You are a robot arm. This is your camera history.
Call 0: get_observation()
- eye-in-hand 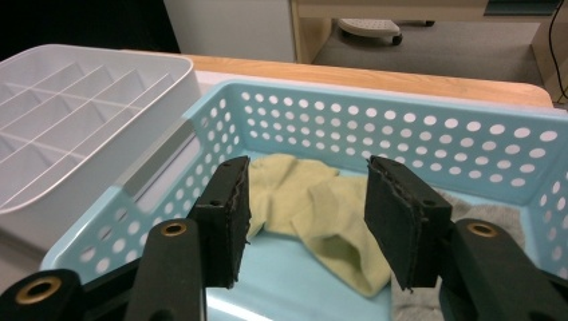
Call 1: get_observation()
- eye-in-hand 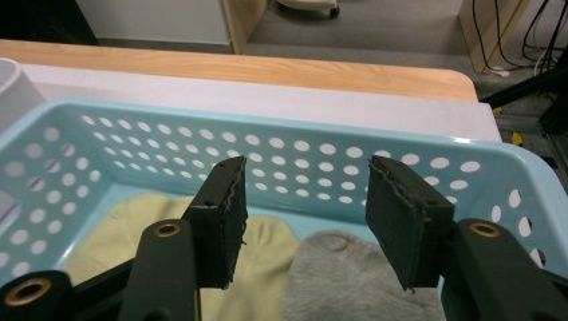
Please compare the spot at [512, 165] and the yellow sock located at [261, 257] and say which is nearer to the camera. The spot at [512, 165].
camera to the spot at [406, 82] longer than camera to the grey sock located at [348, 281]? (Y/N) Y.
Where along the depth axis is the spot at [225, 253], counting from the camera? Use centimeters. 7.3 cm.
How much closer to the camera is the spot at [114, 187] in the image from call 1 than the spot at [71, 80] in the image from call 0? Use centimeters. 19.1 cm.
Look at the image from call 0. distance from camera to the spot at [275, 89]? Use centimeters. 26.4 cm.
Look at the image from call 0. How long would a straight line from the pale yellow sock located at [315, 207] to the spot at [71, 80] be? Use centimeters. 42.6 cm.
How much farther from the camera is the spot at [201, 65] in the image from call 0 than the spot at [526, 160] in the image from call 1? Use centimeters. 40.6 cm.
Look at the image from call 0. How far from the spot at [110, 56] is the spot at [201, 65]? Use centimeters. 16.8 cm.
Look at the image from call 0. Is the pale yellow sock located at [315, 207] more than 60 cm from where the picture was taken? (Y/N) N.
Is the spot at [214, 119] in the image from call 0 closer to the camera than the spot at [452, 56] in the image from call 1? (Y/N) Y.
